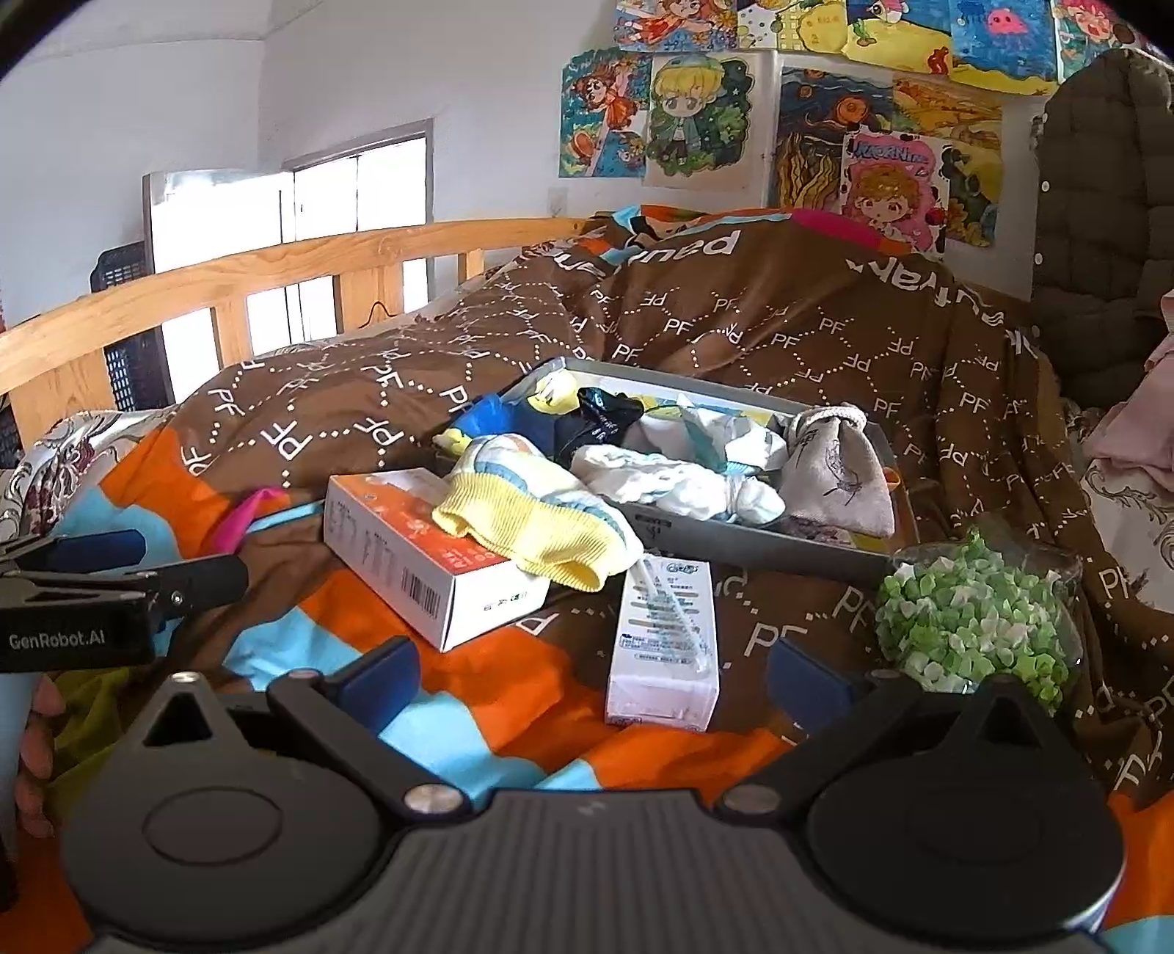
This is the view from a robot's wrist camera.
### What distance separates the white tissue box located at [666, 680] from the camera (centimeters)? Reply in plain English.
24.4 centimetres, roughly.

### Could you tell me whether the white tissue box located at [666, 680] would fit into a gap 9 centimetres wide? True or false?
True.

